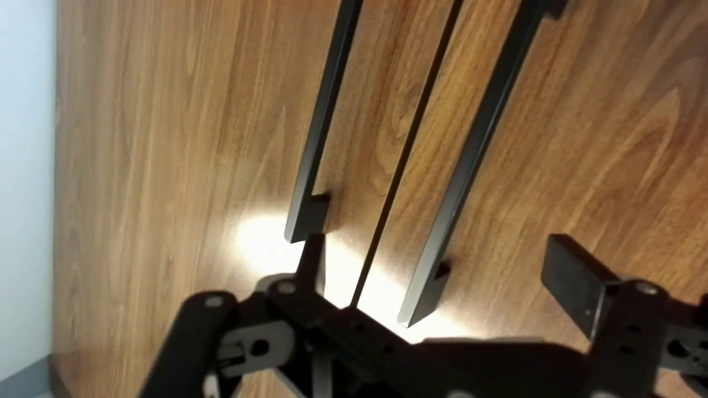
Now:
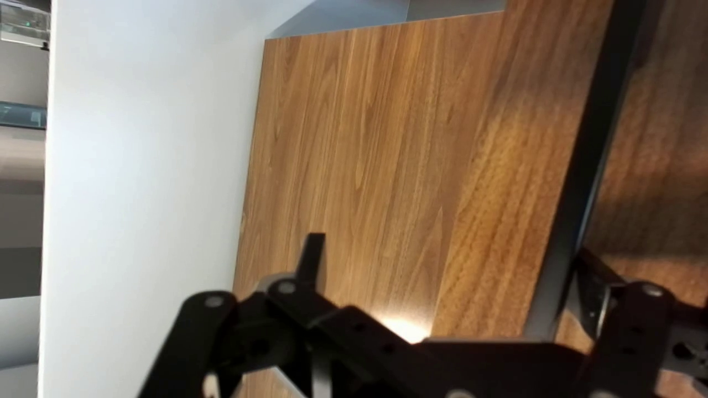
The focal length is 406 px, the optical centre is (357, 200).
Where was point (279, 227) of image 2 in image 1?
[99, 117]
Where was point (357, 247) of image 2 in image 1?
[189, 149]
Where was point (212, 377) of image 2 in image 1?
on the gripper
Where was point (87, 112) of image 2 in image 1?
out of view
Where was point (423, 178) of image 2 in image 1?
[263, 66]
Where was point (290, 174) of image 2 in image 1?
[106, 48]
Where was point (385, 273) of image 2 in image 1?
[220, 182]
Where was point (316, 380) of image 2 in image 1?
on the gripper
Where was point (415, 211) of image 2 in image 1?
[253, 109]
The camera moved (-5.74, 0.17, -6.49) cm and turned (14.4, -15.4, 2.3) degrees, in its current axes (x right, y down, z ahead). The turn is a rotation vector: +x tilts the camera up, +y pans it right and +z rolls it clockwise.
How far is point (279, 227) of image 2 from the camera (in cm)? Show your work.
In image 1: (99, 117)
Lens distortion: small
Corrected for the turn = (99, 117) rotated by (-14.4, 15.4, -2.3) degrees = (235, 231)
Disparity in x = 235 − 279 = -44 px
Pixels from centre = 235 − 357 = -122 px
Depth = (focal length × move right − pixels from centre × move ahead) ÷ disparity = (406 × (-5.74) − (-122) × (-6.49)) ÷ (-44) = (-2330.44 − 791.78) ÷ (-44) = -3122.22 ÷ (-44) = 71.0 cm
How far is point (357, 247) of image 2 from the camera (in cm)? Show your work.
In image 1: (189, 149)
Lens distortion: small
Corrected for the turn = (189, 149) rotated by (-14.4, 15.4, -2.3) degrees = (307, 256)
Disparity in x = 307 − 357 = -50 px
Pixels from centre = 307 − 357 = -50 px
Depth = (focal length × move right − pixels from centre × move ahead) ÷ disparity = (406 × (-5.74) − (-50) × (-6.49)) ÷ (-50) = (-2330.44 − 324.5) ÷ (-50) = -2654.94 ÷ (-50) = 53.1 cm
